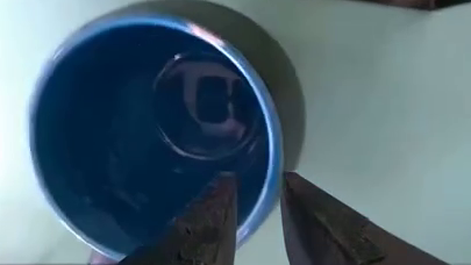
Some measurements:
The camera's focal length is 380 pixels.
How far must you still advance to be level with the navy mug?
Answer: The navy mug is 104 millimeters ahead.
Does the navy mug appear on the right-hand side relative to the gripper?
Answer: no
